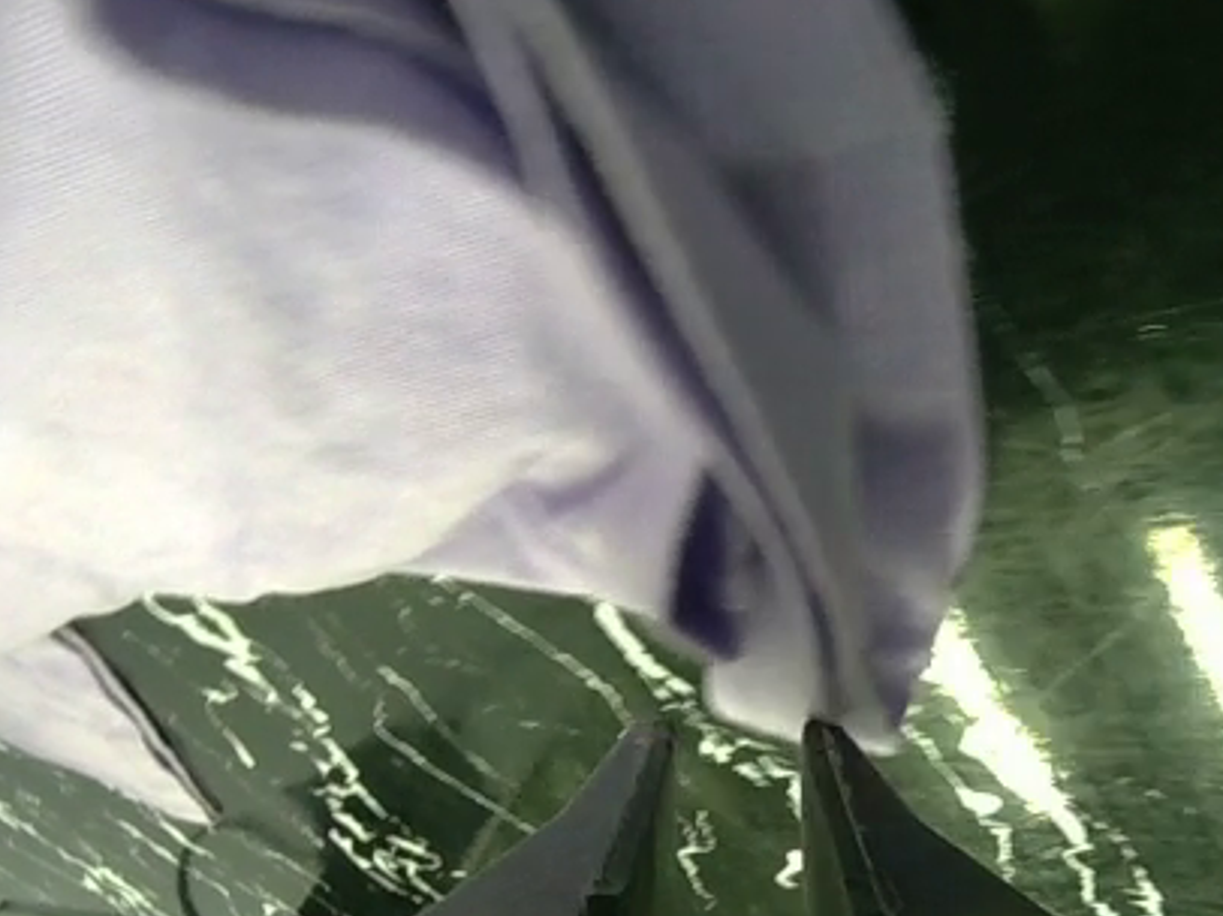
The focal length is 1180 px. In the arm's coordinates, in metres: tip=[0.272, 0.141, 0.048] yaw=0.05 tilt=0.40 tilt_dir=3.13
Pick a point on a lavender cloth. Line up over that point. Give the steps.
Lavender cloth: at (233, 257)
Where the gripper would land: (773, 674)
Gap right in the picture: about -0.065 m
Gap up in the picture: about 0.050 m
Picture right, in the arm's axes = (cos(yaw), sin(yaw)) = (cos(0.05), sin(0.05)) = (0.999, 0.050)
Picture up, in the arm's axes = (-sin(yaw), cos(yaw)) = (-0.050, 0.999)
Move = gap right * picture right + gap up * picture up = -0.065 * (0.999, 0.050) + 0.050 * (-0.050, 0.999) = (-0.067, 0.047) m
Goal = tip + move = (0.272, 0.141) + (-0.067, 0.047) = (0.205, 0.188) m
Distance to move = sqrt((-0.067)^2 + 0.047^2) = 0.082 m
Lined up before moving (within 0.02 m)? 0.082 >= 0.02, so no
